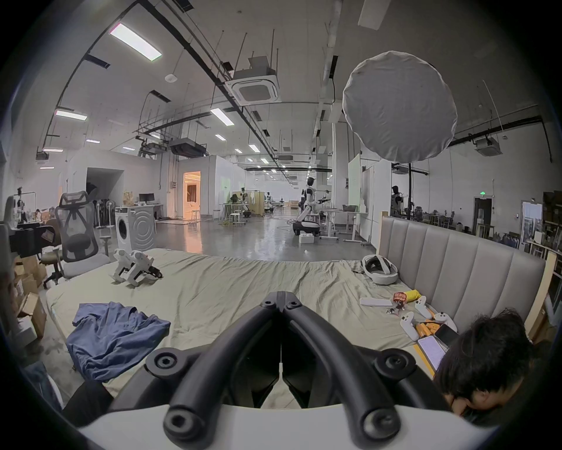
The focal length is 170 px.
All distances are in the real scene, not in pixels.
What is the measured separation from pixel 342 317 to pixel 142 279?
3.406 ft

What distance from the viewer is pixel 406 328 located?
410 mm

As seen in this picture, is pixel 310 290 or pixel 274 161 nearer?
pixel 310 290

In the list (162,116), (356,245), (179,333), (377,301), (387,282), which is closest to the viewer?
(179,333)

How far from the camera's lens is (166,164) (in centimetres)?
628.2

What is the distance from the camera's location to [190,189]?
7.24 metres

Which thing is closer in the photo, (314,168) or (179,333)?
(179,333)

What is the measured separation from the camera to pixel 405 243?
0.77 m

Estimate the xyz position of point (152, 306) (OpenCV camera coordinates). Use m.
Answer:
(-0.540, 0.339, 0.508)

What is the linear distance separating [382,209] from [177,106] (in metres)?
8.16

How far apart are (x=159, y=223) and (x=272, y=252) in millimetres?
5551

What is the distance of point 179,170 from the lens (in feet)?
23.05

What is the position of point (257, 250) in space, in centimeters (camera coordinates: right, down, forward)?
(-46.4, 48.2, 321.9)

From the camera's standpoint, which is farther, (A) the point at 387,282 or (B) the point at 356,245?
(B) the point at 356,245

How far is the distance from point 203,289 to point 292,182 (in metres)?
7.30

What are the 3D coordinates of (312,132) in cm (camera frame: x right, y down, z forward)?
(159.8, -474.6, 756.3)

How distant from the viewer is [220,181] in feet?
24.05

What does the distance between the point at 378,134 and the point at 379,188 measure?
2.21 meters

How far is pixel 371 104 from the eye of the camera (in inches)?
32.34

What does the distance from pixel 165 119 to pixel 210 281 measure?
28.605 feet

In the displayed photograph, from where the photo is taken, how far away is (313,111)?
616.2 cm

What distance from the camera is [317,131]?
695.5cm

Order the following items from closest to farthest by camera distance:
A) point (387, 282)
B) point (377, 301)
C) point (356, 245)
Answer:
1. point (377, 301)
2. point (387, 282)
3. point (356, 245)
